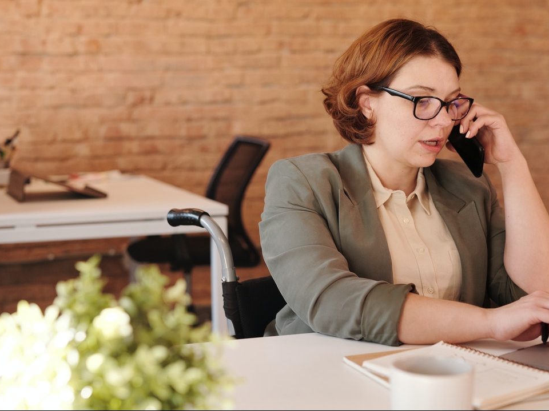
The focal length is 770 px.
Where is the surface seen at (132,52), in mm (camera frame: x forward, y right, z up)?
(4072, -746, 811)

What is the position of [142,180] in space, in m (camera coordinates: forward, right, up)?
(3.81, -0.65, 0.13)

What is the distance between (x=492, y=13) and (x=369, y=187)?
3.37 m

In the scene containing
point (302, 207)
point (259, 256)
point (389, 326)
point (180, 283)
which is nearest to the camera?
point (180, 283)

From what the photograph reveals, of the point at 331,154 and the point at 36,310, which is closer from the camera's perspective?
the point at 36,310

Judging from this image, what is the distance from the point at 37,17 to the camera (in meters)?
3.93

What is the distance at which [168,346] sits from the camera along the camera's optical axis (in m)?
0.69

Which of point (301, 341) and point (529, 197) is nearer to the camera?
point (301, 341)

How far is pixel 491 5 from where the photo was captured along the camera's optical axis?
450 centimetres

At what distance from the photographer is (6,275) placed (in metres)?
4.06

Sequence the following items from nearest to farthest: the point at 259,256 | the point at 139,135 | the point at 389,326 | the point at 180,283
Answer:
the point at 180,283 → the point at 389,326 → the point at 259,256 → the point at 139,135

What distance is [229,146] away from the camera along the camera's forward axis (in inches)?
154

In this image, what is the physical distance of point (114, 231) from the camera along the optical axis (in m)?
2.71

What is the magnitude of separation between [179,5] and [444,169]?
275 centimetres

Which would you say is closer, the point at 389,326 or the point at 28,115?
the point at 389,326

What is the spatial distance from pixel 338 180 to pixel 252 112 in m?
2.82

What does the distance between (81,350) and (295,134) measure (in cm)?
369

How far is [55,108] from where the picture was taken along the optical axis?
4.01 metres

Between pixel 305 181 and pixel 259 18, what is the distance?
2914 mm

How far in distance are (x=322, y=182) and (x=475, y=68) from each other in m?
3.33

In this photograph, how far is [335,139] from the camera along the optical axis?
4.39m

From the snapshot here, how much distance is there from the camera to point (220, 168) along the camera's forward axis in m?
3.62

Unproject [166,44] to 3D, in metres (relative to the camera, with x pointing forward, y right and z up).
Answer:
(4.11, -0.58, 0.86)
